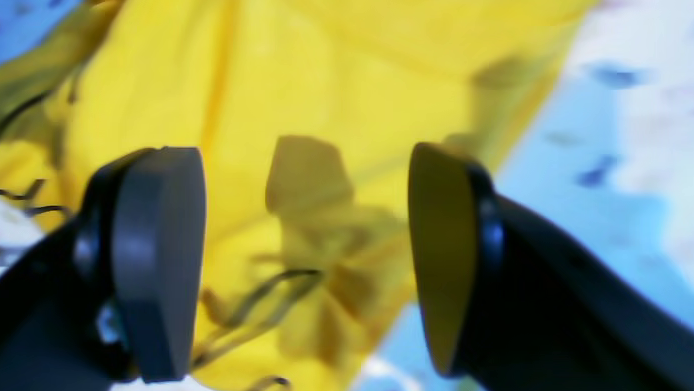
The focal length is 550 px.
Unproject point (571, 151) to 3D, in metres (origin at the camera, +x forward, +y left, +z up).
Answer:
(0.211, -0.082, 0.016)

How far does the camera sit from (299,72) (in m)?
0.23

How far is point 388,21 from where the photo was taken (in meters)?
0.23

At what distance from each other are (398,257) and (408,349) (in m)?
0.03

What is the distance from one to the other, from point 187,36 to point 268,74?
4.1 centimetres

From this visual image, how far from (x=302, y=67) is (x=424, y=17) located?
0.05 m

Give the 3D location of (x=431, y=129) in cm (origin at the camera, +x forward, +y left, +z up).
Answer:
(21.7, -3.2, 2.6)

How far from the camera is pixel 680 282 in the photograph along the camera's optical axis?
0.668ft

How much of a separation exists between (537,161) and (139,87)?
16.6 centimetres

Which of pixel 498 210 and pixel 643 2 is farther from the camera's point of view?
pixel 643 2

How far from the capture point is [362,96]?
8.74 inches

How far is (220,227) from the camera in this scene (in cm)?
21.9

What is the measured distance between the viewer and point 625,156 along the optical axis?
209 mm

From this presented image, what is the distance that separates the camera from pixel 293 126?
0.22 m

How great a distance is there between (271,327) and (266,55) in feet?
0.36

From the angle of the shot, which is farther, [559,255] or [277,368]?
[277,368]

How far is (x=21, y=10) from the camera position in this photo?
0.24 meters

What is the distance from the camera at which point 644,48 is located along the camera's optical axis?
21.3 centimetres

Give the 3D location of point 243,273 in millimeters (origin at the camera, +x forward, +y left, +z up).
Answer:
(215, 42, -31)

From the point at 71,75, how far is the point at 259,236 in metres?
0.11

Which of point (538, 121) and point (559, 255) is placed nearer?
point (559, 255)
